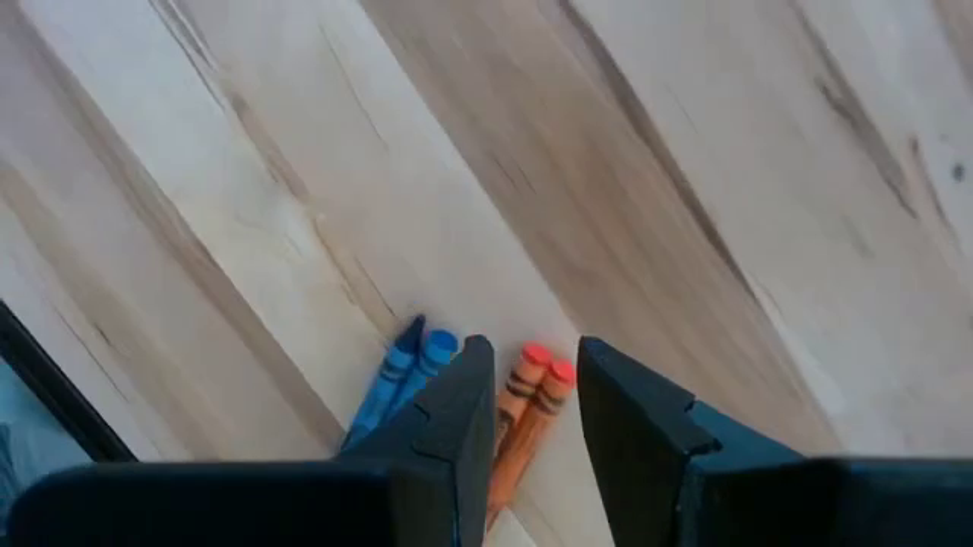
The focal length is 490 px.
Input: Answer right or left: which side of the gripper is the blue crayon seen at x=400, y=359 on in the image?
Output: left
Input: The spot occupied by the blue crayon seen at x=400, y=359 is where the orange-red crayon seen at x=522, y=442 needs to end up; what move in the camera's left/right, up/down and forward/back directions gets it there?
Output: left 0.036 metres, then up 0.024 metres, then forward 0.002 metres
